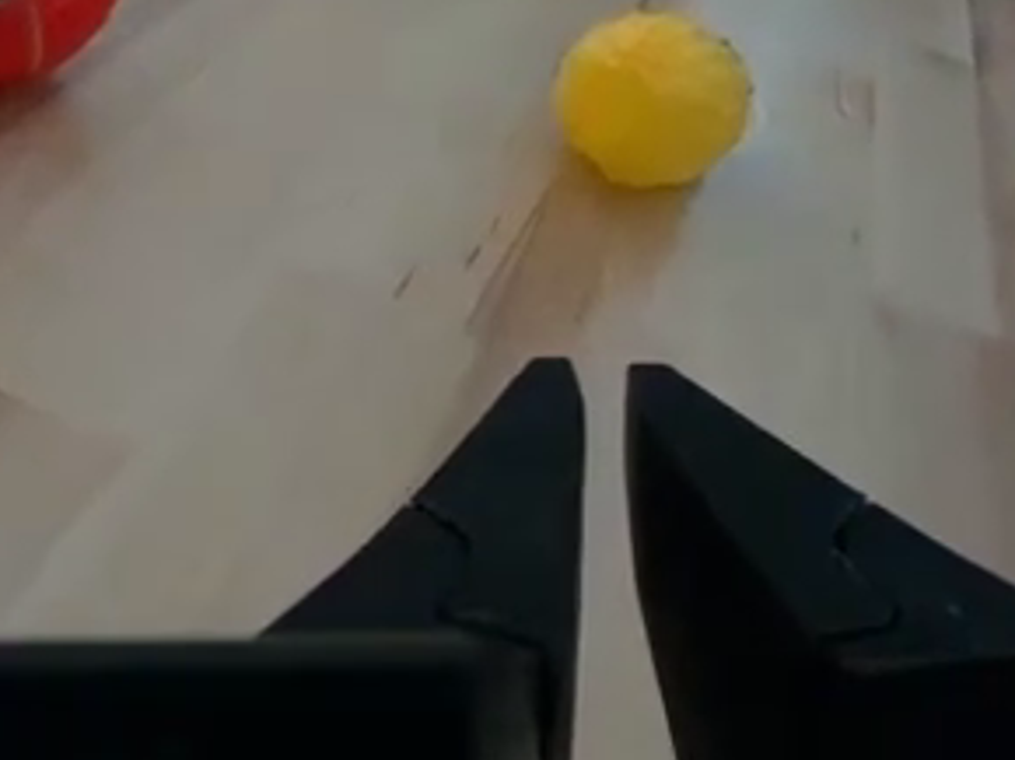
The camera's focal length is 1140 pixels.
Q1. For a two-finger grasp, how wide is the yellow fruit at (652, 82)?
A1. Close to 46 millimetres.

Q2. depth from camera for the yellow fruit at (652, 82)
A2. 286 millimetres.

